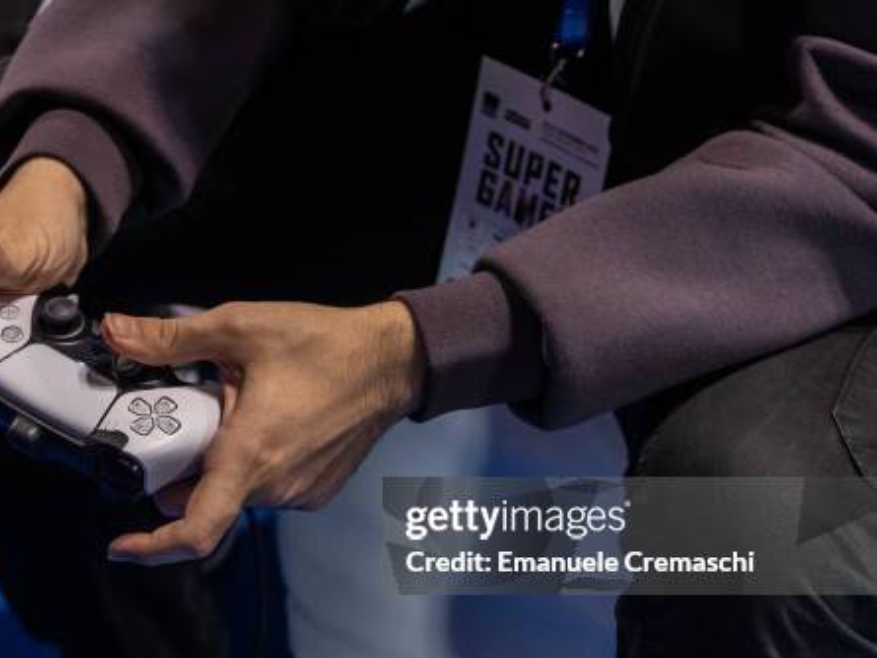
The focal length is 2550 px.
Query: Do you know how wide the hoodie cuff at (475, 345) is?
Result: A gripper closing on the hoodie cuff at (475, 345) needs an opening of about 0.2 ft.
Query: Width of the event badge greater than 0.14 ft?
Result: yes
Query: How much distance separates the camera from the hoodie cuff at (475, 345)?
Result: Judging by eye, the hoodie cuff at (475, 345) is 4.4 ft from the camera.
